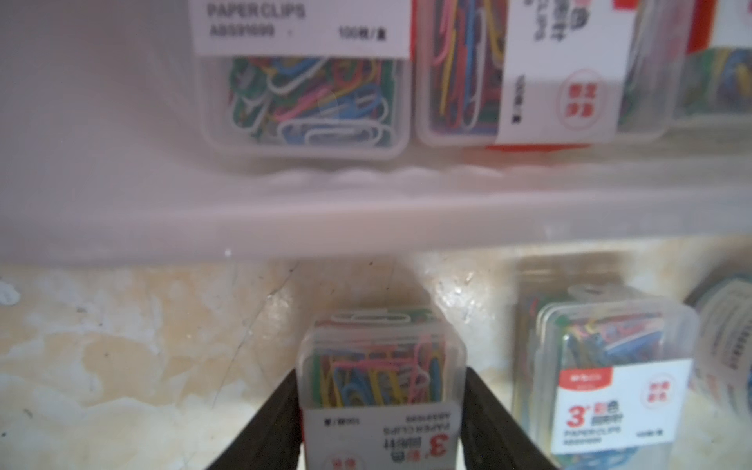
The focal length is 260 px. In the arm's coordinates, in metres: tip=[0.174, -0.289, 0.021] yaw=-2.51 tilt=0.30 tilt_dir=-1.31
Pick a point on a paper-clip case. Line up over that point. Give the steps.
Paper-clip case: at (278, 106)
Spot straight below the gripper: (380, 381)
Error right in the image: about -0.026 m
Error up in the image: about 0.082 m
Image right, in the arm's axes = (cos(yaw), sin(yaw)) = (cos(-2.51), sin(-2.51)) = (-0.807, -0.590)
Image up, in the arm's axes = (-sin(yaw), cos(yaw)) = (0.590, -0.807)
Move = error right * image right + error up * image up = -0.026 * (-0.807, -0.590) + 0.082 * (0.590, -0.807) = (0.069, -0.051) m
Target = tip + move = (0.174, -0.289) + (0.069, -0.051) = (0.243, -0.340) m
Distance to move = sqrt(0.069^2 + (-0.051)^2) = 0.086 m
Lined up already (within 0.02 m)? 0.086 >= 0.02, so no
